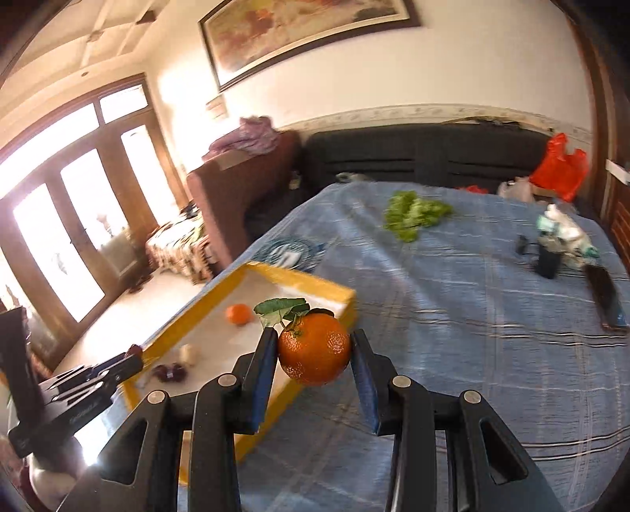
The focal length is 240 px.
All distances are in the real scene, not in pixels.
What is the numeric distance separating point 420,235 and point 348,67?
5.142 ft

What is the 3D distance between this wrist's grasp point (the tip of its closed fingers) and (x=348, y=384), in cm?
16.0

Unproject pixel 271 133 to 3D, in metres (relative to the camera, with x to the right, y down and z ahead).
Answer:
(-0.247, -0.879, 1.342)

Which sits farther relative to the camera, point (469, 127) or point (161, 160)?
point (161, 160)

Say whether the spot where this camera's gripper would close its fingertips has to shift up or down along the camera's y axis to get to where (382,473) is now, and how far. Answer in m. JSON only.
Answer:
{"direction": "down", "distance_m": 0.153}

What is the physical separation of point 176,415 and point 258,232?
1.49m

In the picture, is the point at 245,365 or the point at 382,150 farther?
the point at 382,150

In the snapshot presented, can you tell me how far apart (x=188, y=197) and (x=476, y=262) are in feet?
11.55

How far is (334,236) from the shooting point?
0.51 metres

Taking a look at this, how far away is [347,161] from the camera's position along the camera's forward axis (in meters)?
1.48

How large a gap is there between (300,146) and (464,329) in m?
1.85

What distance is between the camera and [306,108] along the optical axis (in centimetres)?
160.5

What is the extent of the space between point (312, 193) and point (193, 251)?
3.259 feet

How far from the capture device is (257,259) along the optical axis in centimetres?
50.6

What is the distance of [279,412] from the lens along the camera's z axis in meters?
0.23

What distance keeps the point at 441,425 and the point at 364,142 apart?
1.61 meters

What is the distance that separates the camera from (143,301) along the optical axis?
6.727ft

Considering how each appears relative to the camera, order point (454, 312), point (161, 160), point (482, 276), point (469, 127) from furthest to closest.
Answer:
point (161, 160) > point (469, 127) > point (482, 276) > point (454, 312)

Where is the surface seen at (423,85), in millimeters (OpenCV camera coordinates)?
(724, -1203, 1080)

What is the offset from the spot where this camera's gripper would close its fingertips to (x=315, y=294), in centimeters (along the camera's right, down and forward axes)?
(0.6, -0.3, 23.9)

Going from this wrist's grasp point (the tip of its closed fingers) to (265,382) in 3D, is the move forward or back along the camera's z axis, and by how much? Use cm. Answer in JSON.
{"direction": "back", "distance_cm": 4.2}

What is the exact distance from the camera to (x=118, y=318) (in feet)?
6.40

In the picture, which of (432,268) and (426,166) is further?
(426,166)

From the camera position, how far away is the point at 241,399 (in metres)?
0.07

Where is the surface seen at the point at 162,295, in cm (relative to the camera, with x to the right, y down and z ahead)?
(-144.0, 22.1, 203.7)

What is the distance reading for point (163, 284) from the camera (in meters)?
2.19

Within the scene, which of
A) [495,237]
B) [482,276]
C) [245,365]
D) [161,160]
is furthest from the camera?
[161,160]
